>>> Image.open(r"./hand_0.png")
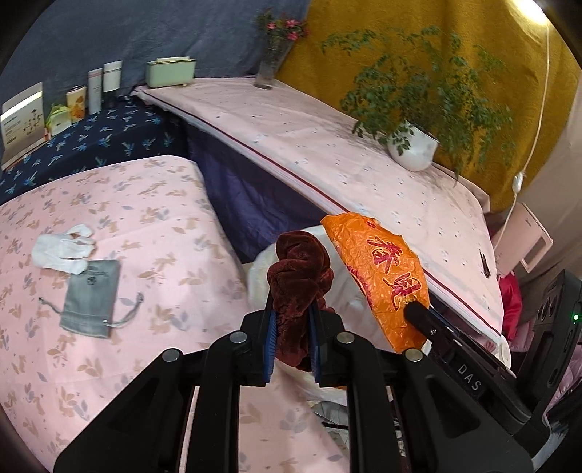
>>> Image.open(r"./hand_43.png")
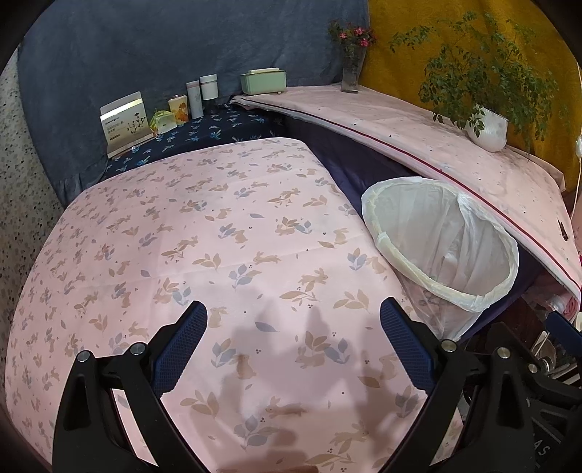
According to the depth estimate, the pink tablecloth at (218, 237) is 27.3 cm from the camera.
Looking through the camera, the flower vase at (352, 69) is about 91.5 cm away.
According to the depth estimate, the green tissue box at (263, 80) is 81.0 cm from the camera.
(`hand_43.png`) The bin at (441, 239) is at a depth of 37.3 cm.
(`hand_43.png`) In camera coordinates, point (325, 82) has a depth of 110.3 cm.
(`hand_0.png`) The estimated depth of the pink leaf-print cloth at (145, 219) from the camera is 26.8 cm.
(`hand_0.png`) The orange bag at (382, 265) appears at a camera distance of 18.4 cm.
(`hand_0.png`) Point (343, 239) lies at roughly 19.7 cm from the camera.
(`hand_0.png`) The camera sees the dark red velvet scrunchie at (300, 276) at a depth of 11.0 cm.
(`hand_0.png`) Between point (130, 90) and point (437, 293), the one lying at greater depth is point (130, 90).
